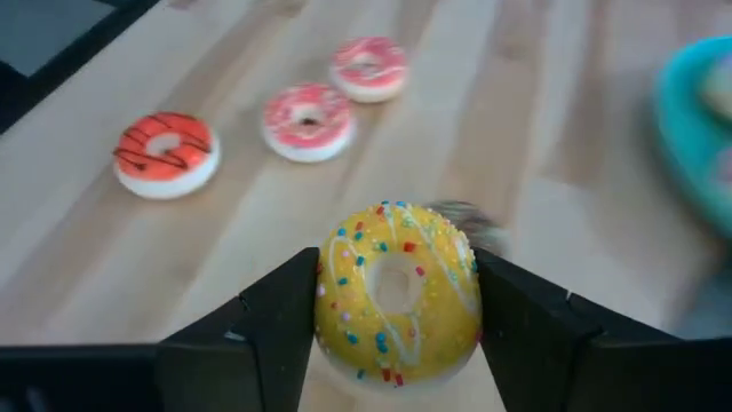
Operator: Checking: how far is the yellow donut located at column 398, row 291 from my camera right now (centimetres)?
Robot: 9.6
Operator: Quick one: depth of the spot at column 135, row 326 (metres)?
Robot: 0.157
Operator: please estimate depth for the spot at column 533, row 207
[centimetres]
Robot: 20.0
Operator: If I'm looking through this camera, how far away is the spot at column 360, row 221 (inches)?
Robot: 4.0
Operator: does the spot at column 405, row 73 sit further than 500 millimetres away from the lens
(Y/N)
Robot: N.
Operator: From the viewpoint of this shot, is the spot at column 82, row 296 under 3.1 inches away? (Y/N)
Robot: N.
